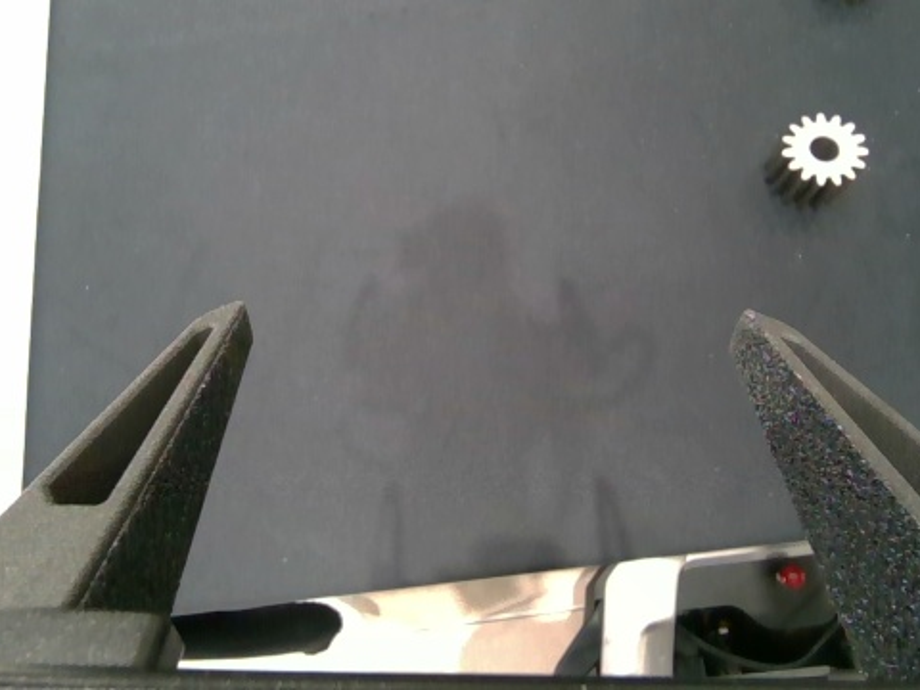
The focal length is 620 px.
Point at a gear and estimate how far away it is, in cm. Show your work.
Location: (809, 171)
Edges: (791, 134), (844, 187)
Apparent span = √((844 − 791)² + (187 − 134)²) = 75 px
Real span ≈ 3.9 cm
Distance = focal length × real span ÷ apparent span = 620 × 3.9 ÷ 75 = 32.2 cm
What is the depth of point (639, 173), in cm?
35.5
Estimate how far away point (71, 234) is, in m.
0.380
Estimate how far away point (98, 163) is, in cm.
39.1
